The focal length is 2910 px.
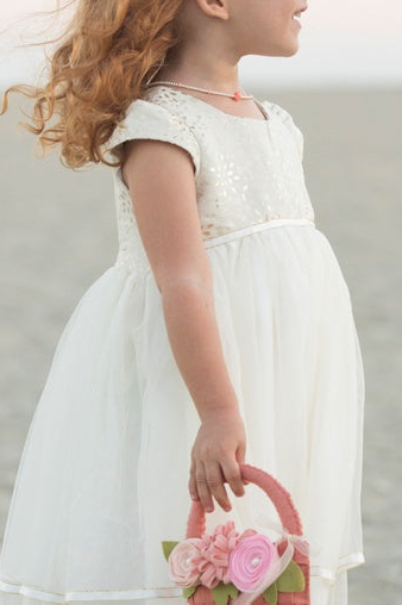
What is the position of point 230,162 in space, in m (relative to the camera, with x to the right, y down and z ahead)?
(0.05, -0.25, 5.11)

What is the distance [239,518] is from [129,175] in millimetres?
621

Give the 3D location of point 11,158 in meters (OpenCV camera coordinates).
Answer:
(-2.85, -2.15, 43.63)

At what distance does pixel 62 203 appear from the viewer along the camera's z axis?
33145mm

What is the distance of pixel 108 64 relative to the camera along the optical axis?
513cm

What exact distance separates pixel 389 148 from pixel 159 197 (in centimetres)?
3862

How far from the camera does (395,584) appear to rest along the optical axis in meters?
9.26

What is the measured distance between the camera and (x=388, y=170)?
3711 cm

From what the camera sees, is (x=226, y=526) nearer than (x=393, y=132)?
Yes

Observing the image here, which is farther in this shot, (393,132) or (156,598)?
(393,132)

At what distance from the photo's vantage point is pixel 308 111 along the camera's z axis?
63874mm

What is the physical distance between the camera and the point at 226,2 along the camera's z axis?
204 inches

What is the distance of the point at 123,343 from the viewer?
5.09m

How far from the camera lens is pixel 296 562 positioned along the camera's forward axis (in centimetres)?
462

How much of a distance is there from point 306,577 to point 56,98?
119 cm

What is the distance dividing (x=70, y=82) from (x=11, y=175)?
110 feet

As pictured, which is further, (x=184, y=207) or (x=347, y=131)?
(x=347, y=131)

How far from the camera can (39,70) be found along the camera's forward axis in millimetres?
5548

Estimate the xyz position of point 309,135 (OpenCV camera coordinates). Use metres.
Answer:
(1.83, -2.80, 48.75)

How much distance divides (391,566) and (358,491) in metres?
4.28

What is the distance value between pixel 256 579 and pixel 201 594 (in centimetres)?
14
